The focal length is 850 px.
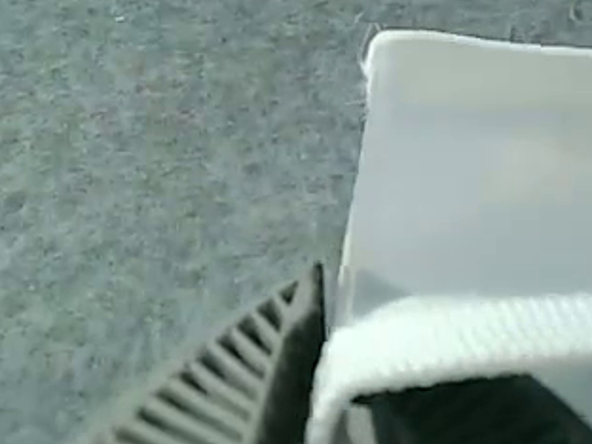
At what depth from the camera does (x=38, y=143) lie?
0.29m

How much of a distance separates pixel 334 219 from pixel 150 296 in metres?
0.06

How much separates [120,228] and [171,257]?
0.80 inches

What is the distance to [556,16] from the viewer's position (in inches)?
10.83

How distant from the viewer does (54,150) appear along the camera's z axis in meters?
0.29

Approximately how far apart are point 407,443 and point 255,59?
218 mm

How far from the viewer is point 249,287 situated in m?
0.25

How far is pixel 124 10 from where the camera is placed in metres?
0.32

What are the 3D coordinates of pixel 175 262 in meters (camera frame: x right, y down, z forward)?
(-0.035, 0.012, 0.259)

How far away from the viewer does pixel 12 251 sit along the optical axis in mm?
273

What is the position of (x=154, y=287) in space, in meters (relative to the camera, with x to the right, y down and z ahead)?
(-0.040, 0.018, 0.256)

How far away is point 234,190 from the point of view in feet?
0.88

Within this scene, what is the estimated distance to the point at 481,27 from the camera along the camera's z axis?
0.919 ft

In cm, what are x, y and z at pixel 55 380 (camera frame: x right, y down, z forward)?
(-6.4, 4.2, 24.7)

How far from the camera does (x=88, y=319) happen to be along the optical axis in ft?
0.84

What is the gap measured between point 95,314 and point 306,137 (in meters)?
0.08

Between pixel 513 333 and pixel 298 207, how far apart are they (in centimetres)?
16.4
